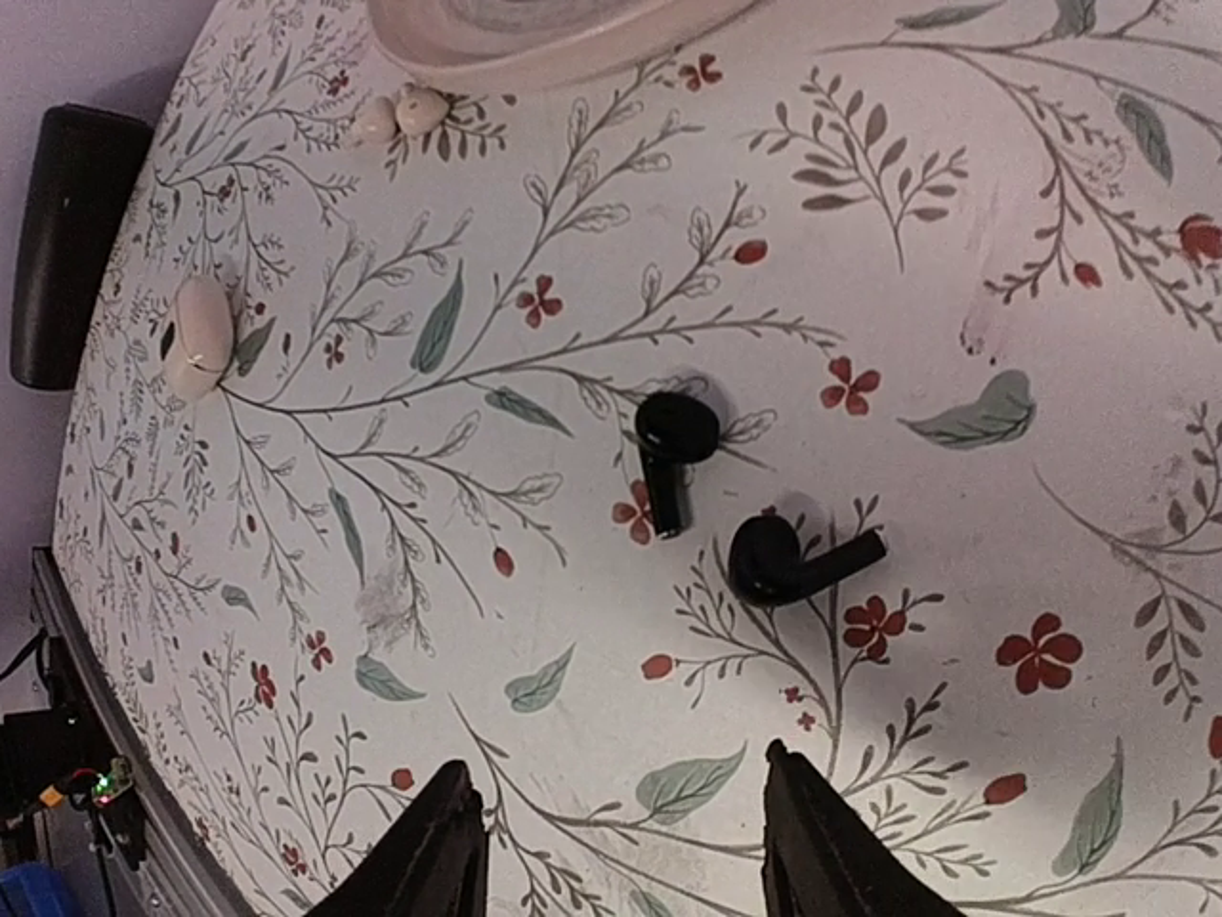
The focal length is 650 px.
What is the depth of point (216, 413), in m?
0.250
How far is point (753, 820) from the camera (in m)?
0.130
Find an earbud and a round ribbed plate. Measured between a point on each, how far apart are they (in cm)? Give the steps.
Earbud: at (676, 428), depth ≈ 13.5 cm
Round ribbed plate: at (461, 46), depth ≈ 18.1 cm
Gap across the image ≈ 14.3 cm
Depth gap = 18.1 - 13.5 = 4.6 cm
Distance = √(gap across the image² + depth gap²) = √(14.3² + 4.6²) = 15.0 cm
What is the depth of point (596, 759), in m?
0.150
